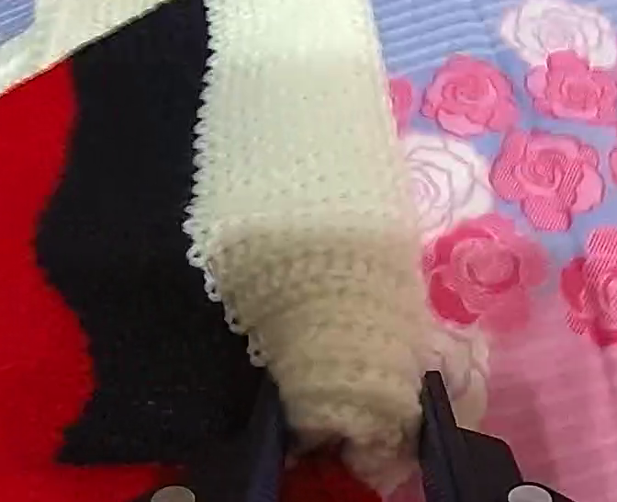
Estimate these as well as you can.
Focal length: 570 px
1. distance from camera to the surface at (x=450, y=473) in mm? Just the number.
84
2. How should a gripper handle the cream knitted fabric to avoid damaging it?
Grip gently without snagging loops
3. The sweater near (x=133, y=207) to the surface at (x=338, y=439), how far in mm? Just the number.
89
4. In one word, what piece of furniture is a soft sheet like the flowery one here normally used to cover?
Bed
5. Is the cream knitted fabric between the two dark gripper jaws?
Yes, the cream knit is between the jaws.
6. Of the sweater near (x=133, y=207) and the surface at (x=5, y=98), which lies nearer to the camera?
sweater near (x=133, y=207)
